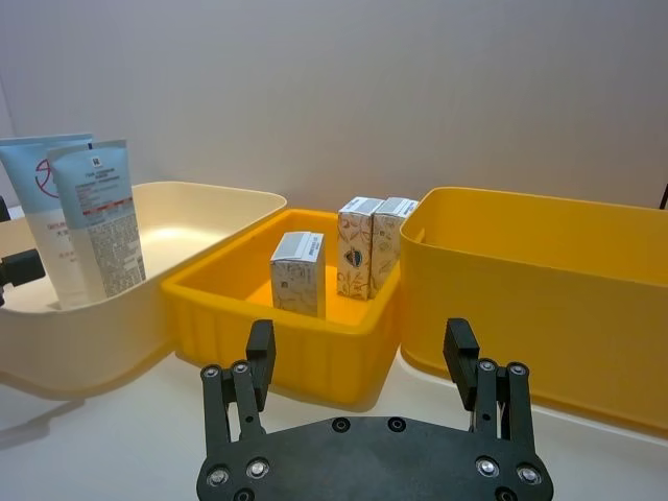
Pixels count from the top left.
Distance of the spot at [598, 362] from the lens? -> About 282 mm.
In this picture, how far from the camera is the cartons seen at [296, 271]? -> About 309 mm.
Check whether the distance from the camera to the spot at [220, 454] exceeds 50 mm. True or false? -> true
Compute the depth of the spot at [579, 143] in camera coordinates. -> About 412 mm.
